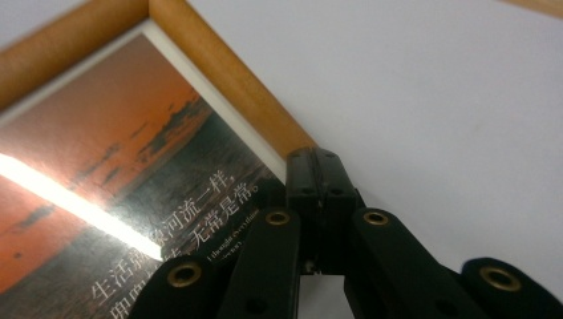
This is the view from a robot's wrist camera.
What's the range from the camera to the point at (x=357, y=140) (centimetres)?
around 16.0 cm
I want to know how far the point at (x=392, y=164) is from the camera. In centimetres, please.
around 15.2 cm
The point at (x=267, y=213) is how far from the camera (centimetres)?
around 7.5 cm
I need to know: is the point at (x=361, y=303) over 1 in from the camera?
yes
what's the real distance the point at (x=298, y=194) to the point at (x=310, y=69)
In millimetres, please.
around 131 mm
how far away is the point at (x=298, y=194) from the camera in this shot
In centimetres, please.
around 7.8 cm
